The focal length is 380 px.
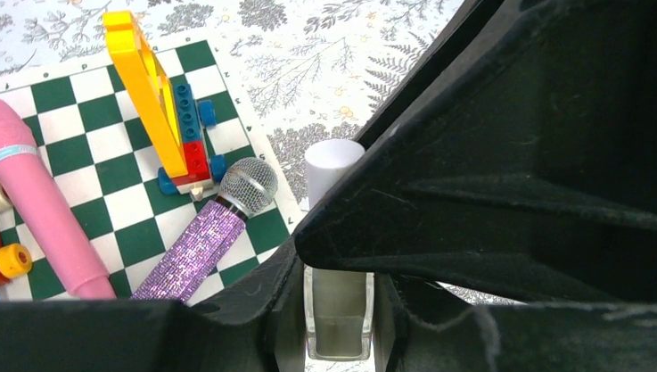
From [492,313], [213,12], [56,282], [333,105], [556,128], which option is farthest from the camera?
[213,12]

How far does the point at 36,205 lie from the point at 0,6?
0.269 m

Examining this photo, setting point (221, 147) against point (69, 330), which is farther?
point (221, 147)

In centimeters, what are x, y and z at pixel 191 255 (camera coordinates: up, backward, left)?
(-5.8, -32.4, 11.4)

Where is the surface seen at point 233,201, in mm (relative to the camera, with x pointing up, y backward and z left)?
(-13, -342, 84)

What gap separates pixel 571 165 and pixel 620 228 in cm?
1.7

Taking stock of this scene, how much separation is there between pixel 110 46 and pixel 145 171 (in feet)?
0.571

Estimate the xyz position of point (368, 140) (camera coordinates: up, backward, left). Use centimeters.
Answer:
(1.3, -10.7, -1.1)

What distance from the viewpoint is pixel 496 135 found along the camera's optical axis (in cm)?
6.6

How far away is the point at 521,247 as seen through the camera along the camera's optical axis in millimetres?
79

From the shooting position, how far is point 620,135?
62 mm

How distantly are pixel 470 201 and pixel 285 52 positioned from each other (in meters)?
0.428

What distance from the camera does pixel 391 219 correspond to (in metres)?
0.083

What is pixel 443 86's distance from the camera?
67 mm

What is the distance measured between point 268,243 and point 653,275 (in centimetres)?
33.2

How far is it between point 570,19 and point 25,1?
22.78 inches

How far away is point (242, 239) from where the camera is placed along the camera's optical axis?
372 mm

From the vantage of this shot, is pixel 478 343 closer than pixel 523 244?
Yes

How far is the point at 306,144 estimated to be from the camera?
418 mm

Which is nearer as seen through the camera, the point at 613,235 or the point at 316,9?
the point at 613,235

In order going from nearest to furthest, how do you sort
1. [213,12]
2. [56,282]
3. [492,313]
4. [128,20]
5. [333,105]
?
[492,313] → [128,20] → [56,282] → [333,105] → [213,12]

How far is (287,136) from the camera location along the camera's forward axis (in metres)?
0.419

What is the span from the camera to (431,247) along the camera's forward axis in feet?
0.281
